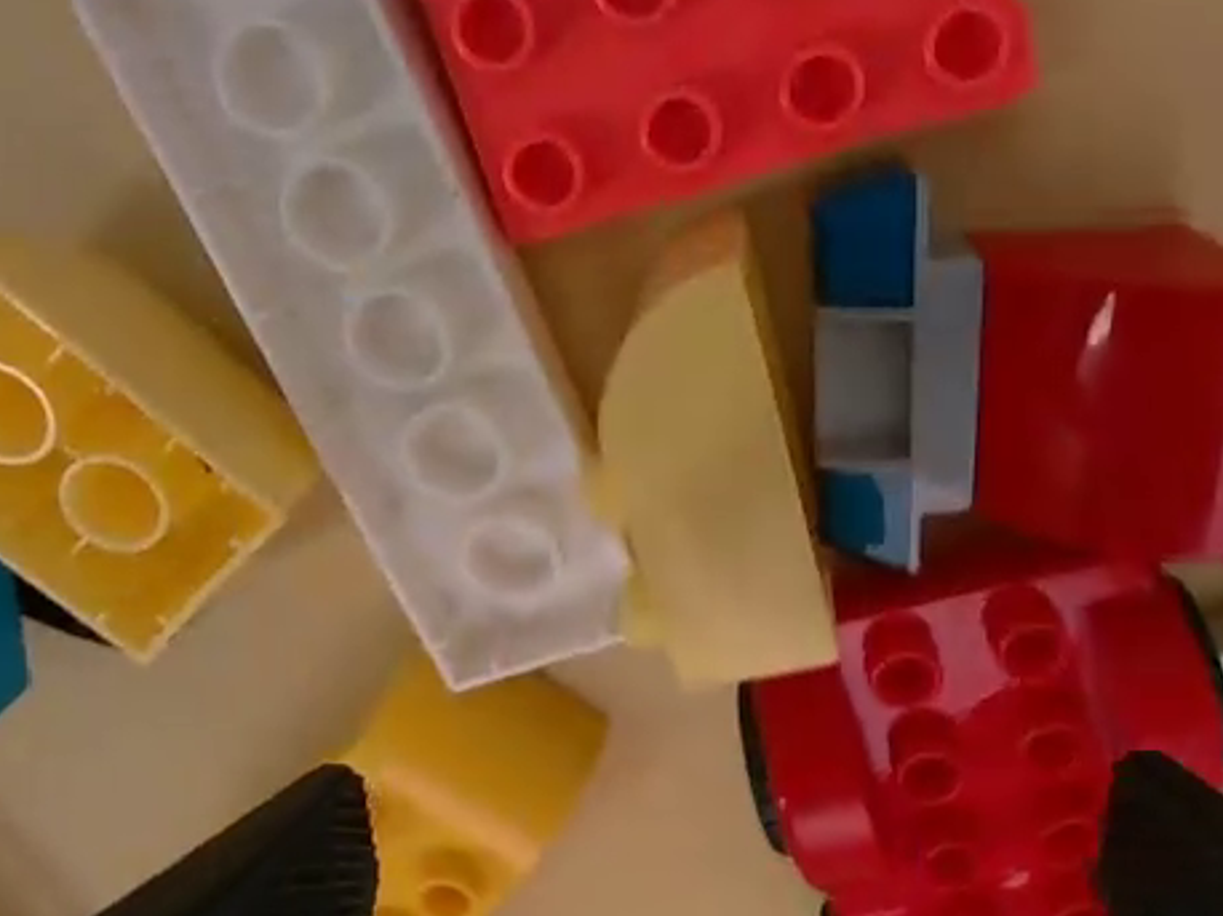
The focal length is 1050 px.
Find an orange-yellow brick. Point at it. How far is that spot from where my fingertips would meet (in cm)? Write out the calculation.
Where the fingertips would meet: at (741, 818), depth ≈ 9.5 cm
Orange-yellow brick: at (468, 805), depth ≈ 15.4 cm
Ahead = object depth − fingertip depth = 15.4 − 9.5 = 5.9 cm
Right of the fingertips ≈ -4.0 cm
Down from the fingertips ≈ 2.0 cm
Straight-line distance = √(ahead² + right² + down²) = √(5.9² + (-4.0)² + 2.0²) = 7.4 cm
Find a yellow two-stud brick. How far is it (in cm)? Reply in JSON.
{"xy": [86, 433], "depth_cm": 12.7}
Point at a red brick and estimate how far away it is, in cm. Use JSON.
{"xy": [727, 28], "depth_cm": 11.6}
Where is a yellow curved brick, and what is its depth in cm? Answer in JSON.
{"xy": [714, 460], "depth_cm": 11.8}
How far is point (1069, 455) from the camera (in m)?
0.126
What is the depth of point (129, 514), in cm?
13.4
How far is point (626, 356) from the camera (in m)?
0.114
